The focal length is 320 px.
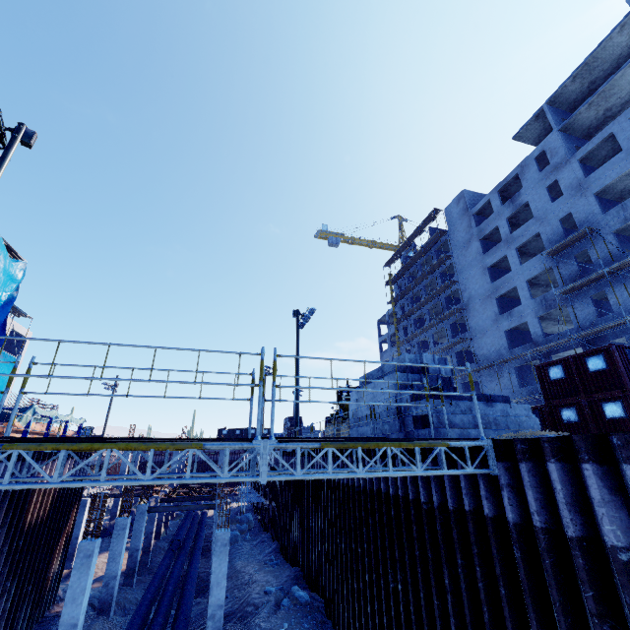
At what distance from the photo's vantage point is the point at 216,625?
12164 millimetres

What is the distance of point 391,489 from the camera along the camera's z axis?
866 cm

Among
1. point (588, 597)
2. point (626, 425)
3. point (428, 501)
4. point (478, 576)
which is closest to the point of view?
point (588, 597)

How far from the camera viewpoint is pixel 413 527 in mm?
7535

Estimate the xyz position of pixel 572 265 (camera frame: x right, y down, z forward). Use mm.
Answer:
(22779, -4399, 27875)

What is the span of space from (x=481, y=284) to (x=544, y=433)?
3532 centimetres

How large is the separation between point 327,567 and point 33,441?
501 inches

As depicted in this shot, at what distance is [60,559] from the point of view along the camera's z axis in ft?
52.3

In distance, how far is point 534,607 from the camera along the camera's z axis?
15.2ft

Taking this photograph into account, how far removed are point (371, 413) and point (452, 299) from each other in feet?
118

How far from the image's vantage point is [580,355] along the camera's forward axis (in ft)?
62.7

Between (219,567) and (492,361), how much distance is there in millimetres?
32998

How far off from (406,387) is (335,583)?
7989 mm

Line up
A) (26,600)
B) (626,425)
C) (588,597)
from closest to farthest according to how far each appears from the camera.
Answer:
(588,597) < (26,600) < (626,425)

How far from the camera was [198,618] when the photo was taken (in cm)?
1474

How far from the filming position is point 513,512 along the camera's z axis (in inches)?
202

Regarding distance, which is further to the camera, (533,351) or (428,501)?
(533,351)

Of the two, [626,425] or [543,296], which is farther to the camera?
[543,296]

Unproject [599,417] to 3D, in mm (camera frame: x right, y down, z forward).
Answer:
(16072, 5802, 17766)

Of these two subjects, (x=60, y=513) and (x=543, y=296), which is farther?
(x=543, y=296)

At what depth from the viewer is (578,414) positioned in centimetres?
1886

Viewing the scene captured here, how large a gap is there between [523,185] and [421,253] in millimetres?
17287

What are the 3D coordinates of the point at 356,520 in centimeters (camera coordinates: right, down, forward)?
(143, 700, 1075)
